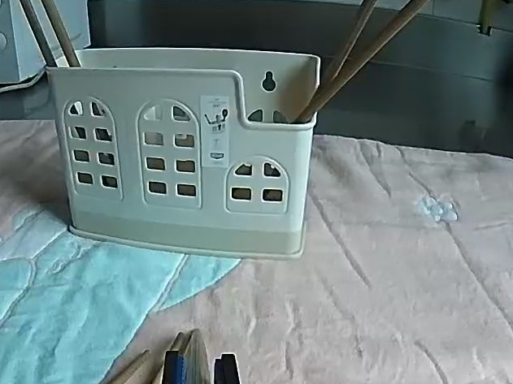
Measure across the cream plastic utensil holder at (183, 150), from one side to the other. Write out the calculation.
Real span ≈ 15.7 cm
Edge pixels: (174, 249), (184, 48)
Span in pixels = √((184 − 174)² + (249 − 48)²) = 201 px
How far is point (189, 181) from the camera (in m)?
0.358
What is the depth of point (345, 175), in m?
0.493
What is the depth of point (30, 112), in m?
0.716
